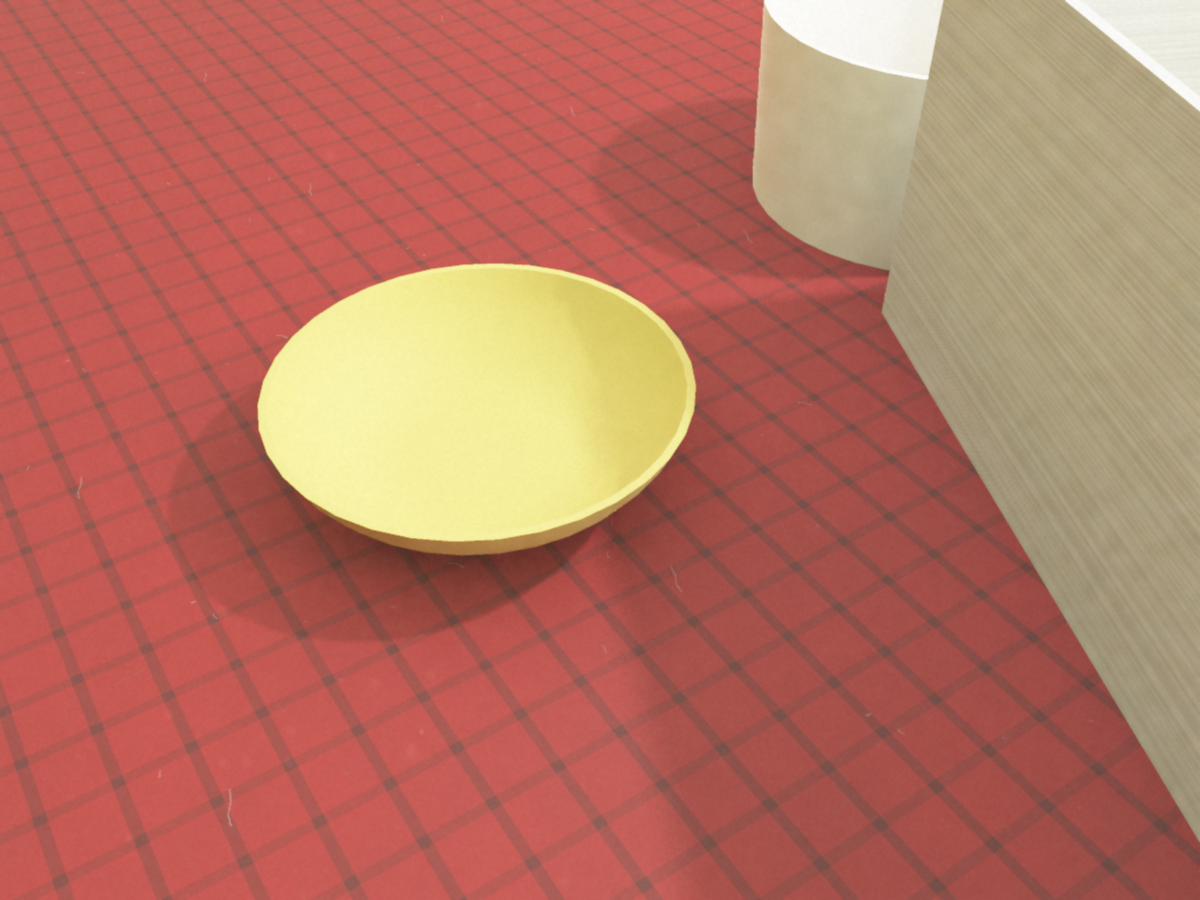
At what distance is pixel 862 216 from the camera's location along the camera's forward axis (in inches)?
21.00

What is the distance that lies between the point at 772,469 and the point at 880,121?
168mm

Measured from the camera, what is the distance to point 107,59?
72.1 centimetres

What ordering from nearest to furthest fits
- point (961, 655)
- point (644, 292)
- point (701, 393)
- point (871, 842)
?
point (871, 842) → point (961, 655) → point (701, 393) → point (644, 292)

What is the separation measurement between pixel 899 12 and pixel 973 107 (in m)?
0.241

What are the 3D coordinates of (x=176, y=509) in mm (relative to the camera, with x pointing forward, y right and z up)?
(429, -156, -22)

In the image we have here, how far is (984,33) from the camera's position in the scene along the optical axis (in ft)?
1.310

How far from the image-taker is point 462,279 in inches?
18.82

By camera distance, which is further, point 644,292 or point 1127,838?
point 644,292

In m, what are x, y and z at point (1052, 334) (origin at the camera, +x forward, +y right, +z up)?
(0.378, 0.147, 0.038)

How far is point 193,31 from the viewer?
753 millimetres

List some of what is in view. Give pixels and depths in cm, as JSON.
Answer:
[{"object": "bowl", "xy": [477, 407], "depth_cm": 46.6}]

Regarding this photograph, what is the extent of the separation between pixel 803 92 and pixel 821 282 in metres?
0.085

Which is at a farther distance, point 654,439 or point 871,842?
point 654,439

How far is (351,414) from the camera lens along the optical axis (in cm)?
45.1

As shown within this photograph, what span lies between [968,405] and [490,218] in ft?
0.846

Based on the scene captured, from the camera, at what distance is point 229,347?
1.648 feet

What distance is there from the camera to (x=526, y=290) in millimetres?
479
